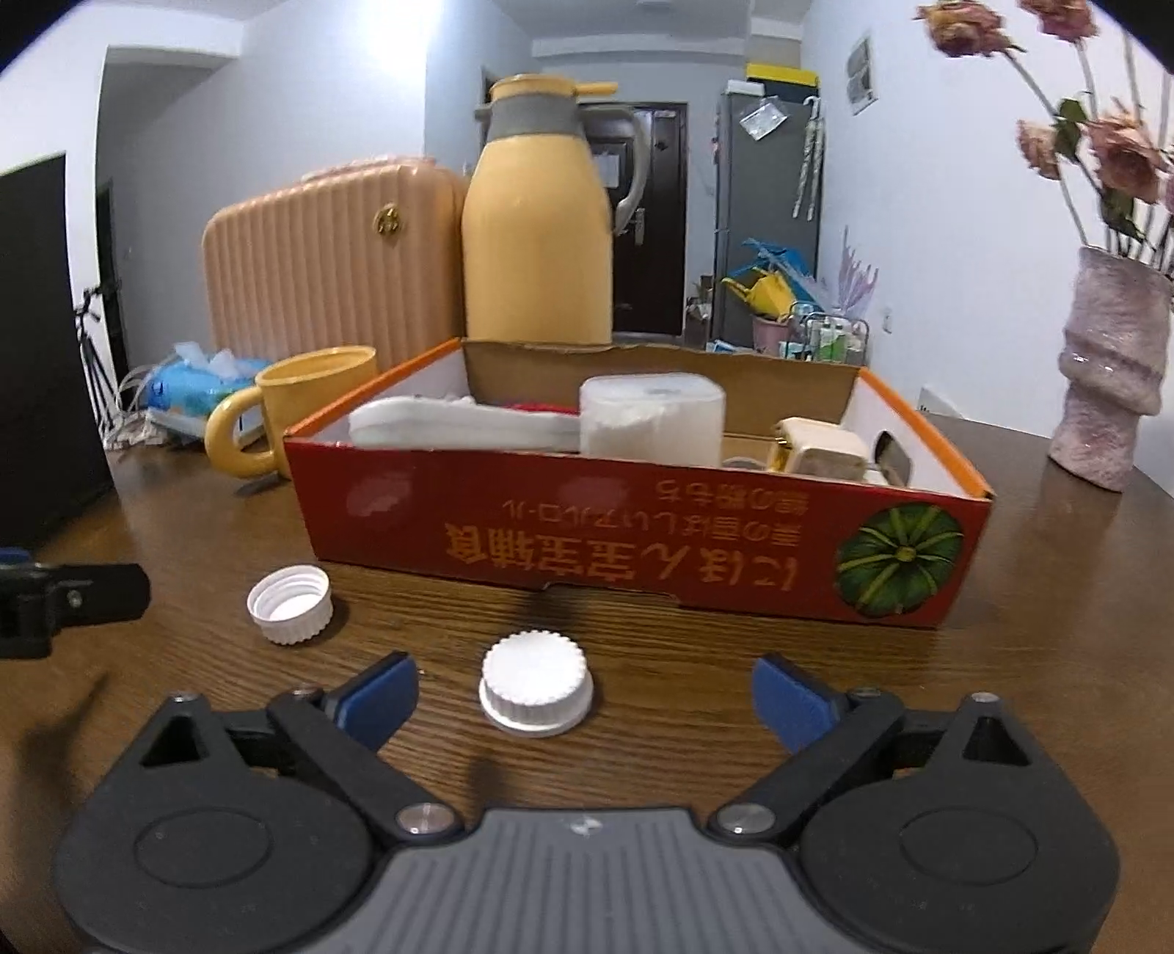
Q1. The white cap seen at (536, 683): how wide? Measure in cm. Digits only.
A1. 4.1

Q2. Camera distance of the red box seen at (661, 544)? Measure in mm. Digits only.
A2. 221

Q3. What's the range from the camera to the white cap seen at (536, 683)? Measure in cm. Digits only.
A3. 18.0

